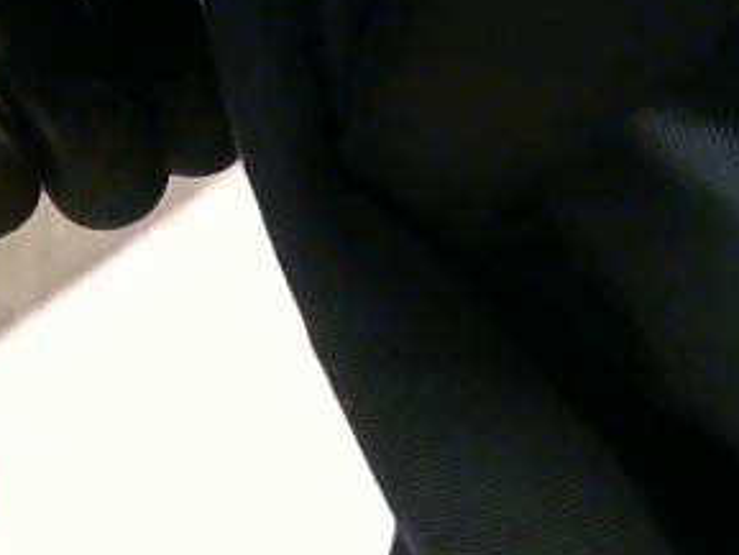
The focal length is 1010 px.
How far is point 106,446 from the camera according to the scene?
1.691ft

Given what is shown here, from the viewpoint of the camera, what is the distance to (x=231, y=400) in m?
0.514

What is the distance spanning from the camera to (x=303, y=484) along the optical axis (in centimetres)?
43.9

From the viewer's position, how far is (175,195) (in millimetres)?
758

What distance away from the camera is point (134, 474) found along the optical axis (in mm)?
488

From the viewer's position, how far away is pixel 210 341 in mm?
572

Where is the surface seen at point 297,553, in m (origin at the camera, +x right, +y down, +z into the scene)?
(-0.029, 0.111, 0.407)

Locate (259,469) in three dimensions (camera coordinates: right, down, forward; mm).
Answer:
(-51, 87, 458)

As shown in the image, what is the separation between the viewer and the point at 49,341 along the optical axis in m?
0.643

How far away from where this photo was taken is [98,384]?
57.3 cm

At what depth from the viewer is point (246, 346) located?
21.79 inches

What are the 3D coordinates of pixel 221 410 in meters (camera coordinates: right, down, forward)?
(-0.076, 0.067, 0.507)
